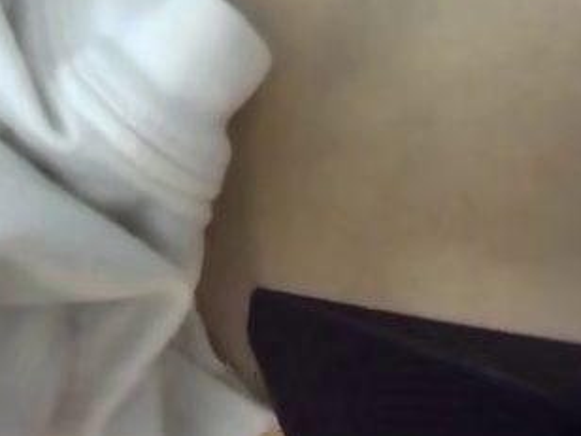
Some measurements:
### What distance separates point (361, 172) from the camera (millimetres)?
From where the picture was taken, point (361, 172) is about 153 millimetres away.

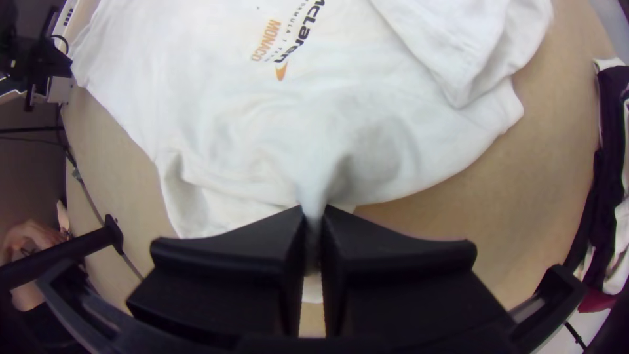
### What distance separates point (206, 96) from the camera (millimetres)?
From where the picture was taken, point (206, 96) is about 153 millimetres away.

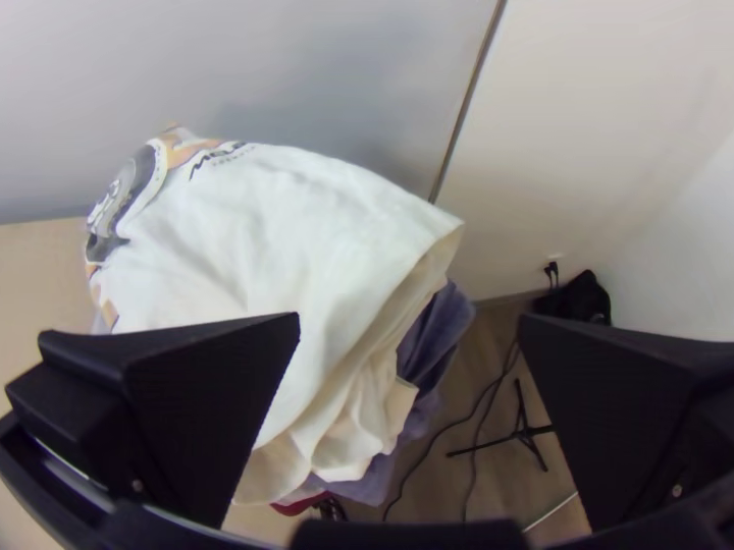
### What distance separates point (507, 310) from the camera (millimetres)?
From where the picture was taken, point (507, 310) is about 1453 millimetres away.

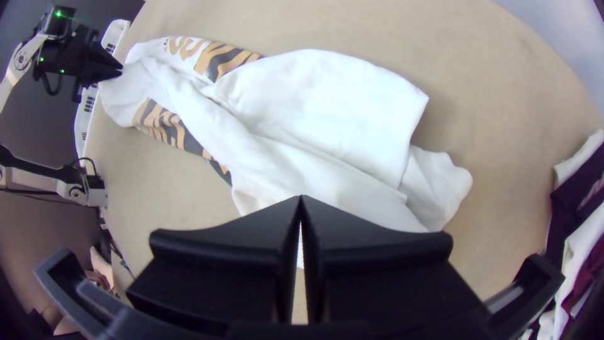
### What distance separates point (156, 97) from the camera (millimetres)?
From where the picture was taken, point (156, 97) is about 272 millimetres away.

